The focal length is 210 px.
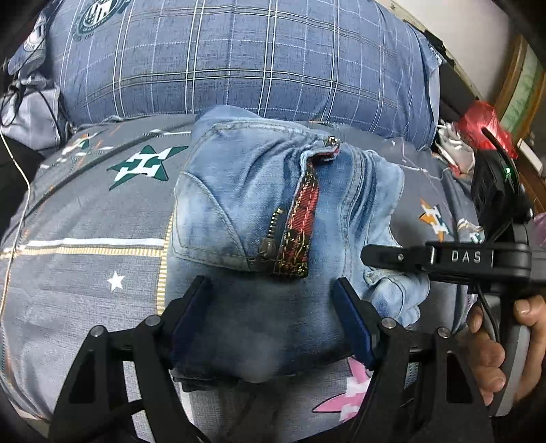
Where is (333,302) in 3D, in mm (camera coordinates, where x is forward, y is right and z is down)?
(112, 36, 44)

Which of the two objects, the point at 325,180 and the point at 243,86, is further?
the point at 243,86

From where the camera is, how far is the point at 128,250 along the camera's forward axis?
159 mm

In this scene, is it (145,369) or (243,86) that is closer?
(145,369)

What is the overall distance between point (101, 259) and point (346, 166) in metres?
0.22

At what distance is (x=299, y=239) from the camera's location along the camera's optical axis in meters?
0.11

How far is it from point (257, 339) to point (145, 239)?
0.14 meters

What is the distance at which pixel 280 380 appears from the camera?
0.429 feet

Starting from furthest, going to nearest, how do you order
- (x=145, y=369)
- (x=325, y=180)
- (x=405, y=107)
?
(x=405, y=107)
(x=325, y=180)
(x=145, y=369)

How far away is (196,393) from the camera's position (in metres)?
0.11

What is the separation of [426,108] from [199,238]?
804mm

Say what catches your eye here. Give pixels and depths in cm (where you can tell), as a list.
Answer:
- blue plaid quilt (239, 61): 32.7 cm
- red bag (486, 123)
- grey bedsheet (85, 238)

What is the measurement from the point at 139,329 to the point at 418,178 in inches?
20.35

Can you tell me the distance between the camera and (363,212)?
0.14 meters

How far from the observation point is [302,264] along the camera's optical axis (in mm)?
113

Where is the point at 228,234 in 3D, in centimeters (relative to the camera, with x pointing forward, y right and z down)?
(11.2, -2.3, 0.5)

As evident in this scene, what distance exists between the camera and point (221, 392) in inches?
4.66

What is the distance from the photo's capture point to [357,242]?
14.0 centimetres
